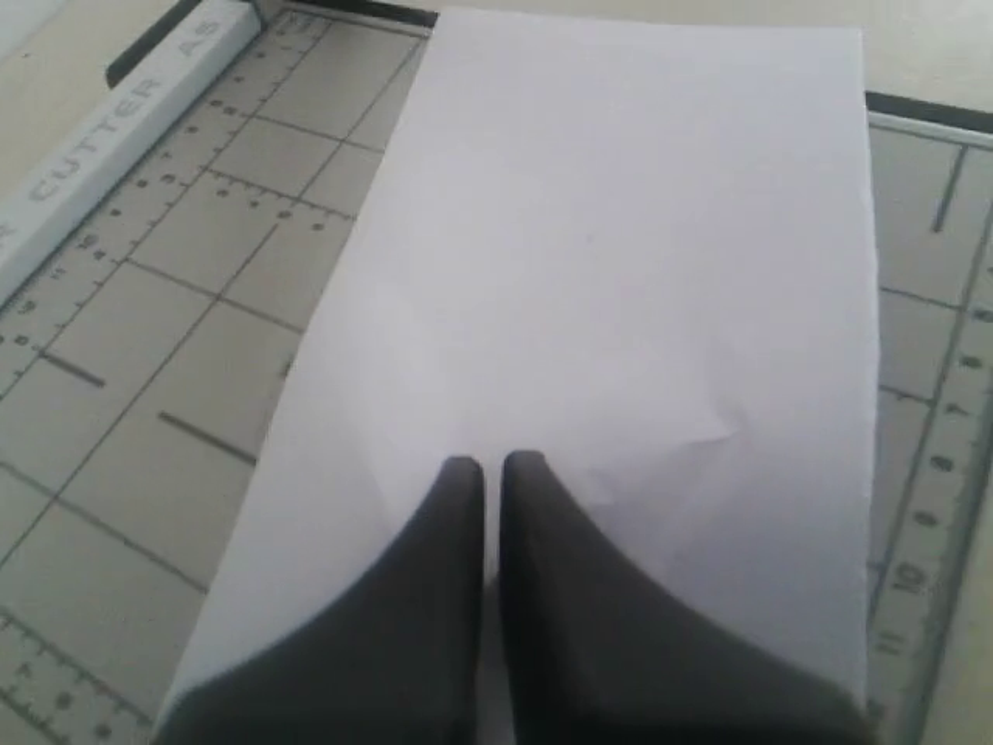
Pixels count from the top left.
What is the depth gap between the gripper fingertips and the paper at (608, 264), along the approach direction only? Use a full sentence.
Along the gripper's pointing direction, the paper at (608, 264) lies ahead of the fingertips by 4.9 cm.
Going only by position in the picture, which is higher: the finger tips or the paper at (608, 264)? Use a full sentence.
The paper at (608, 264) is higher in the picture.
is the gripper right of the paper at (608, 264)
no
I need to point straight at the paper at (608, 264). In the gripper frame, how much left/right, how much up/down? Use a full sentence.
Aligning the claw with the paper at (608, 264) in the tool frame takes 2.2 cm to the right and 3.1 cm up.
